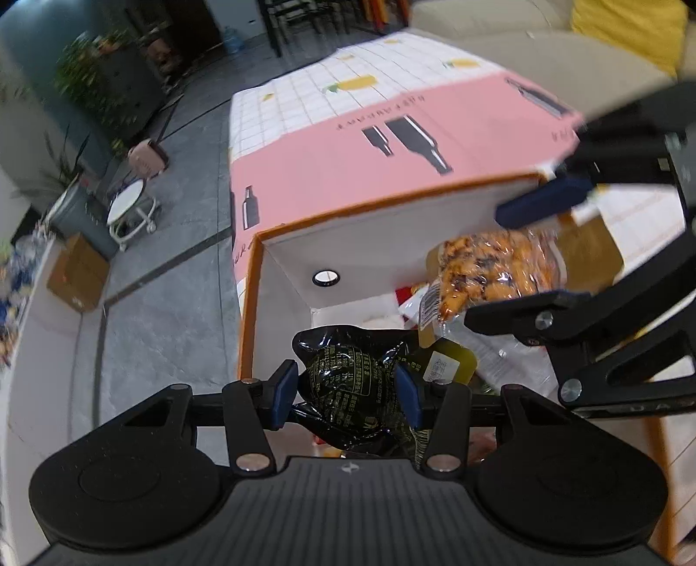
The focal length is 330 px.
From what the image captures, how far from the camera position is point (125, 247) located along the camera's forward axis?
127.0cm

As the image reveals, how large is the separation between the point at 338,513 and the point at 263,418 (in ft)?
0.19

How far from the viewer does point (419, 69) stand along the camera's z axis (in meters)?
0.58

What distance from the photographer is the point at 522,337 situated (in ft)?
0.33

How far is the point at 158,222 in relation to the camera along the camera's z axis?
1.31m

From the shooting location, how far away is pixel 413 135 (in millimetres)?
436

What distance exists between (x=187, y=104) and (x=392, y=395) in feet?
10.97

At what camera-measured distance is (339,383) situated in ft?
0.45

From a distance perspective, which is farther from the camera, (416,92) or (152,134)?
(152,134)

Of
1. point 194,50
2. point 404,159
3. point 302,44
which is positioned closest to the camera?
point 404,159

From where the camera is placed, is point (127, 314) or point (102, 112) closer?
point (127, 314)

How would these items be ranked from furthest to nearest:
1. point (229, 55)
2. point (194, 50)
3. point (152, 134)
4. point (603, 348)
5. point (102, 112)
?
1. point (194, 50)
2. point (229, 55)
3. point (152, 134)
4. point (102, 112)
5. point (603, 348)

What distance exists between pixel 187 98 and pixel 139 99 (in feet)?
1.87

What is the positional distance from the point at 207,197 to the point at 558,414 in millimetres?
1447

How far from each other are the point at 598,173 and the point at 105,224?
5.548ft

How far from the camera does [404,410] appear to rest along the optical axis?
0.372 ft

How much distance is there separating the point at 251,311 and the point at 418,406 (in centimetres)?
12.8

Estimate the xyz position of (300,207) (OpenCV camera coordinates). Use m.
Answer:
(-0.063, -0.107, 0.408)

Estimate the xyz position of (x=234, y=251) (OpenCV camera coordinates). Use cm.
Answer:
(-15.3, -5.3, 41.3)

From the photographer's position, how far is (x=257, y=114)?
64.2 cm

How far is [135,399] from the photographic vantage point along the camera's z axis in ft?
2.69

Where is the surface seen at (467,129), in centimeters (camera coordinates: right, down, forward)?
(17.4, -23.8, 41.5)

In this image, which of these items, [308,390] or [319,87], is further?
[319,87]
